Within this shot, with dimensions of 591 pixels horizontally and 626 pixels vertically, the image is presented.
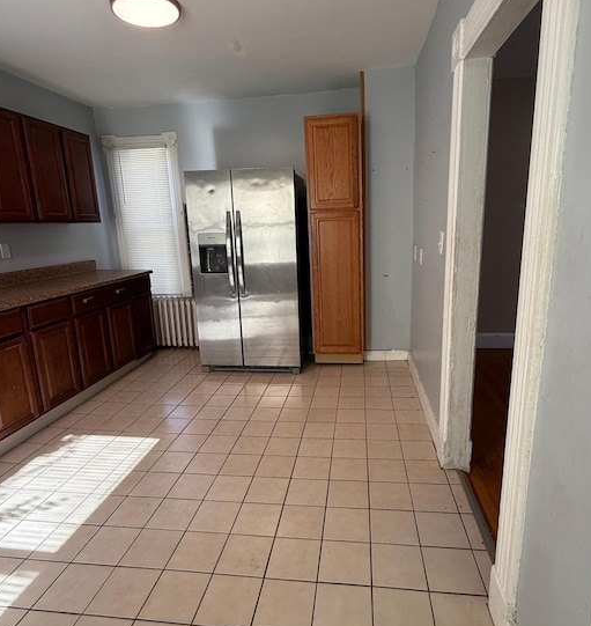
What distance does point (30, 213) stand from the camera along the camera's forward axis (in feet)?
10.2

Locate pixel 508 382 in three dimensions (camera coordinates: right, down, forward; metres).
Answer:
(1.66, 0.54, 3.04)

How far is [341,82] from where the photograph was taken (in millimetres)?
3568

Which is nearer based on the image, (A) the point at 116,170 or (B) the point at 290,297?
(B) the point at 290,297

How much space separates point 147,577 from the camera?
158cm

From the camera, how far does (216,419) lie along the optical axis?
9.27ft

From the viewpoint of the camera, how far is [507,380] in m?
3.11

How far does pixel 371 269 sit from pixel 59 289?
2.52m

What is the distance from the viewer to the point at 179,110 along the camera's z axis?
13.3 ft

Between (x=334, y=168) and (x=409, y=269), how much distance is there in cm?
111

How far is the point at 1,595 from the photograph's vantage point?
1553 mm

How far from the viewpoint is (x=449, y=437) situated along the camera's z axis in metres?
2.09

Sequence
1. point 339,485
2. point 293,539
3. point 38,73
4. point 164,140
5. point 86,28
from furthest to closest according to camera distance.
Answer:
point 164,140 > point 38,73 > point 86,28 > point 339,485 > point 293,539

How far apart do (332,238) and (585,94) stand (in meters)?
2.64

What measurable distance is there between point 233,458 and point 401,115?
2994 mm

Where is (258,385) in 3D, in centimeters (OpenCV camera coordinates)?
(-31, 62, 340)

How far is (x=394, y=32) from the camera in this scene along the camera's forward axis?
265cm

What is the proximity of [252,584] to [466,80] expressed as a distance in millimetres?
2256

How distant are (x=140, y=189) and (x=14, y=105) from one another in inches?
49.2

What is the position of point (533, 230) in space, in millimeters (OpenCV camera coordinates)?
(626, -216, 1023)

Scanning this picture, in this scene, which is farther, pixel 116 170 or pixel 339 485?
pixel 116 170

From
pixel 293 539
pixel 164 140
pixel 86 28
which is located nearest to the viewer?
pixel 293 539
